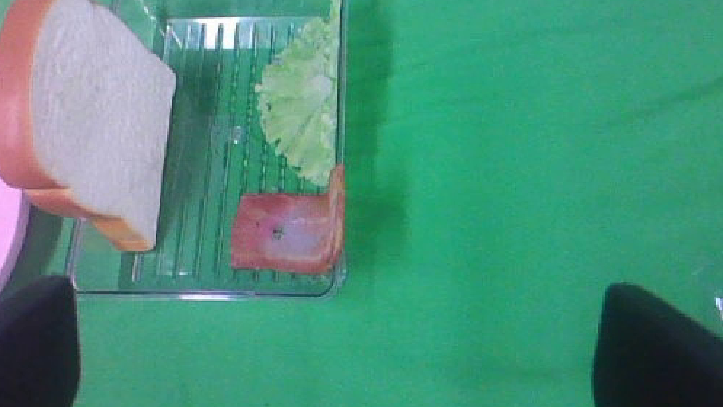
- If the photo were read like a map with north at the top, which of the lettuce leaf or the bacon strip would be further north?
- The lettuce leaf
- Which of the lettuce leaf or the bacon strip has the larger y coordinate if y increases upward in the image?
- The lettuce leaf
